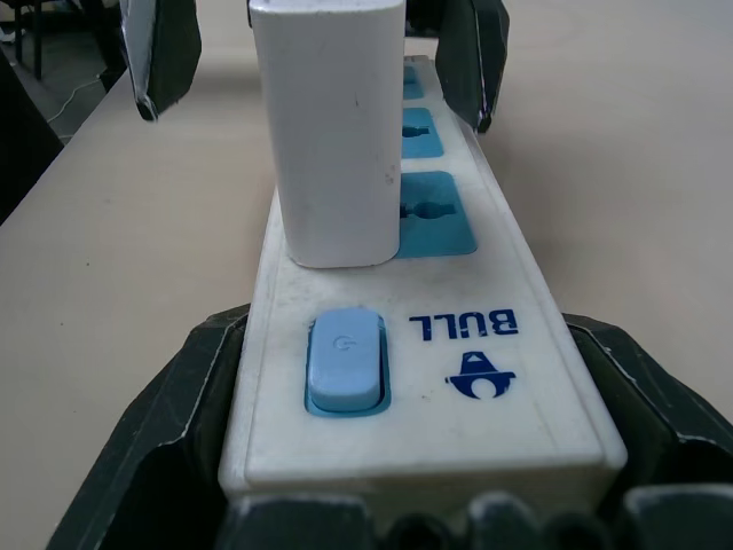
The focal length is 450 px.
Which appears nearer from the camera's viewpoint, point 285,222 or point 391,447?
point 391,447

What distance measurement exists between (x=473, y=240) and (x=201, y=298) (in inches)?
3.60

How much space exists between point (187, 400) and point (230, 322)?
22 mm

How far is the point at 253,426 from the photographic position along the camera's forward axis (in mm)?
64

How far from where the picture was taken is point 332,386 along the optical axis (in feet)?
0.22

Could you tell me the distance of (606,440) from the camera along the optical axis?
2.42 inches

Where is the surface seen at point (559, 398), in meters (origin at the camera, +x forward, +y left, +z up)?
(0.066, -0.029, -0.018)

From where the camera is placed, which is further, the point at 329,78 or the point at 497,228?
the point at 497,228

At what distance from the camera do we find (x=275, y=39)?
0.07 m

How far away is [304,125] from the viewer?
2.84 inches

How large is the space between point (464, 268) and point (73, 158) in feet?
0.68

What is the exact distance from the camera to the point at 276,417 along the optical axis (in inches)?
2.57

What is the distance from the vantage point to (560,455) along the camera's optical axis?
0.06m

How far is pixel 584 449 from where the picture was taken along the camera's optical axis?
0.06m

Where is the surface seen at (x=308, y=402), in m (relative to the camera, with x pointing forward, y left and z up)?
(0.067, 0.008, -0.019)

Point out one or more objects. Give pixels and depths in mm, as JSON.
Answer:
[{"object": "blue switch", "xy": [343, 359], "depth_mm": 69}]

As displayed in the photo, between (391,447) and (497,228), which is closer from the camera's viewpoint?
(391,447)

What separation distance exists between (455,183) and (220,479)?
0.08m
